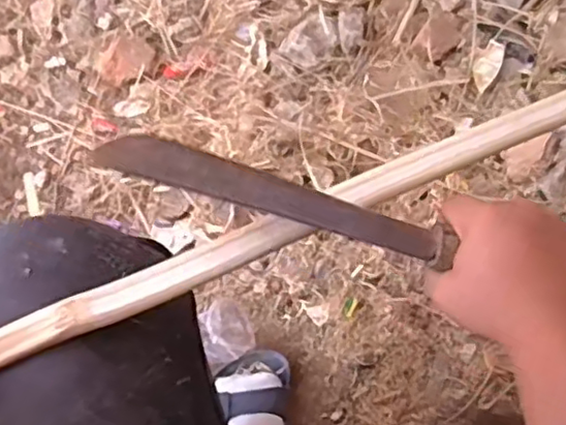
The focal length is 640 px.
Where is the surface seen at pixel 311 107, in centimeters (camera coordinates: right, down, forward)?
(4.3, -13.9, 90.0)

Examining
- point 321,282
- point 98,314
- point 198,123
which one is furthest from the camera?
point 198,123

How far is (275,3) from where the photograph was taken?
98.3 centimetres

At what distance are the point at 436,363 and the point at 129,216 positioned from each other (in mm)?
454

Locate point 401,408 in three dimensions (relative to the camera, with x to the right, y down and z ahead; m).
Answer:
(0.147, 0.243, 0.762)

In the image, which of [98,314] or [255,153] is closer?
[98,314]

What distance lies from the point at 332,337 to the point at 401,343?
0.088 metres

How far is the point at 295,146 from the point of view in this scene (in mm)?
851

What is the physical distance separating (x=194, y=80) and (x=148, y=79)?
68mm

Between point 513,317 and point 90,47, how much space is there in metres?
0.820

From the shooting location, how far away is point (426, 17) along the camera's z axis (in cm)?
94.0

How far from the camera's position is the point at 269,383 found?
0.771 meters

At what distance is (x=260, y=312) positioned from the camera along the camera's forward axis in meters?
0.828

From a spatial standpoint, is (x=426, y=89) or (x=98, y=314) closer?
(x=98, y=314)

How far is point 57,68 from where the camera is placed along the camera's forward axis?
1.018 metres

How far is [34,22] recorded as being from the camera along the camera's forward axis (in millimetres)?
1048

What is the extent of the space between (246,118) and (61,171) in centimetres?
26.5

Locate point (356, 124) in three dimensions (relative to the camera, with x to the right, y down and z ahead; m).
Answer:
(0.101, -0.112, 0.859)

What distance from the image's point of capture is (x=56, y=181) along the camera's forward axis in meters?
0.950

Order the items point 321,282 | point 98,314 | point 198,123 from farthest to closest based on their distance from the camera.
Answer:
point 198,123
point 321,282
point 98,314

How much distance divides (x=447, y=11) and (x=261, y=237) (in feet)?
2.125

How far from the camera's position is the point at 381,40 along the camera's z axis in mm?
938
